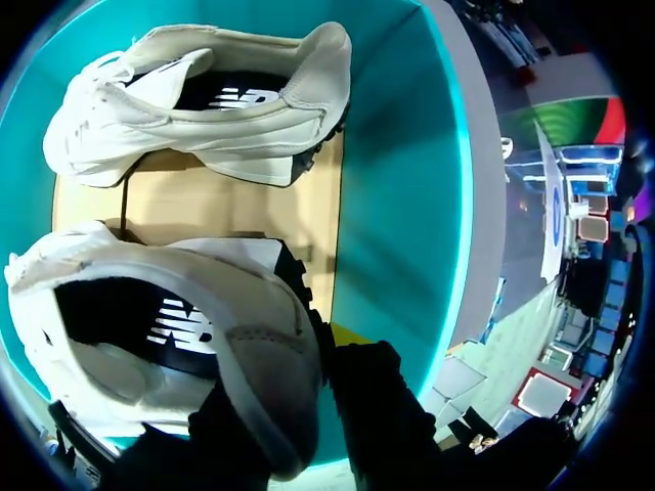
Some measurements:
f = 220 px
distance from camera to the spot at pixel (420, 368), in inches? About 3.4 in from the camera.
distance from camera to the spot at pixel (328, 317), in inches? About 8.2 in from the camera.
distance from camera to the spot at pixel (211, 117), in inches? About 3.1 in from the camera.
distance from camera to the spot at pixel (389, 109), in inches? About 4.7 in from the camera.
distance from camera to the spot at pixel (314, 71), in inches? About 2.6 in from the camera.
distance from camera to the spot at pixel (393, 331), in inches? About 4.5 in from the camera.
